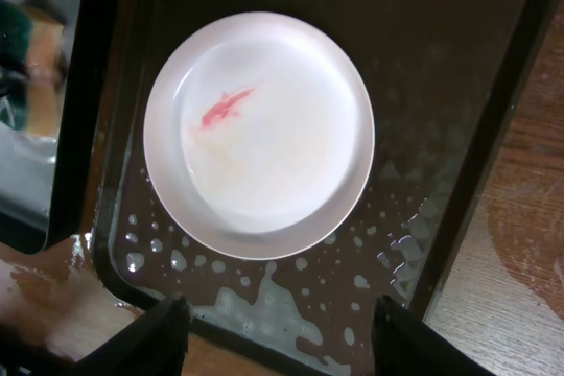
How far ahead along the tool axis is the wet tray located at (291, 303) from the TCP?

Roughly 15.0 cm ahead of the tips.

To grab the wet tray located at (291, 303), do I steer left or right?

Right.

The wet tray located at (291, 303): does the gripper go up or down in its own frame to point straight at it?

Go down.

